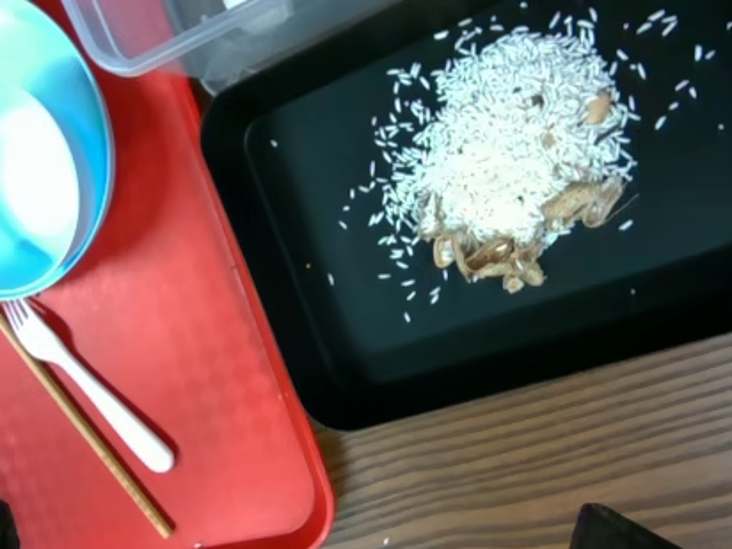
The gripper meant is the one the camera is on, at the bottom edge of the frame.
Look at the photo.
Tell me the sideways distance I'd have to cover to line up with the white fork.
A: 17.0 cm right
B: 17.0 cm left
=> B
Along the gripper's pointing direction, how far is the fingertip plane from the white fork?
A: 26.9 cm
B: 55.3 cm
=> A
